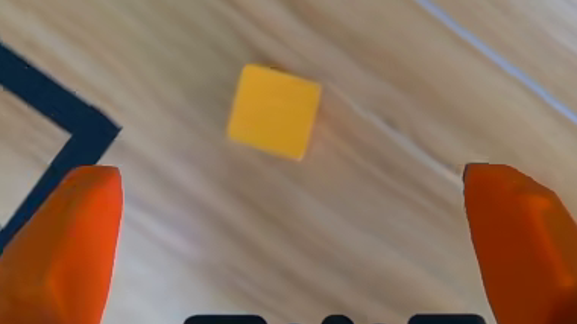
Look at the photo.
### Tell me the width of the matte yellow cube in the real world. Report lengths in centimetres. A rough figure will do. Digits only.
4

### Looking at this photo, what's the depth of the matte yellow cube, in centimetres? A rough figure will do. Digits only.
29

